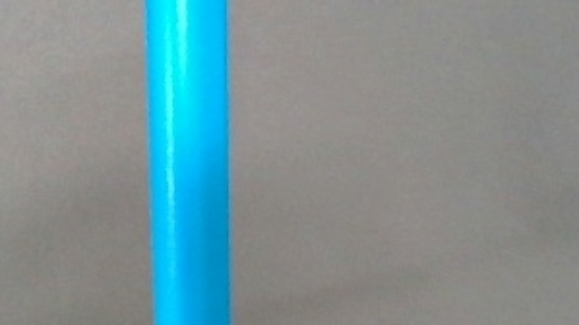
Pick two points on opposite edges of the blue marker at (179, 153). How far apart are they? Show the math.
True size ≈ 1.4 cm
Edges: (149, 154), (226, 153)
Apparent size = √((226 − 149)² + (154 − 153)²) = 77 px
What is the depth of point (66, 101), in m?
0.342
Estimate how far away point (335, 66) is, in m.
0.321
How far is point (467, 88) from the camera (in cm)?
31.7
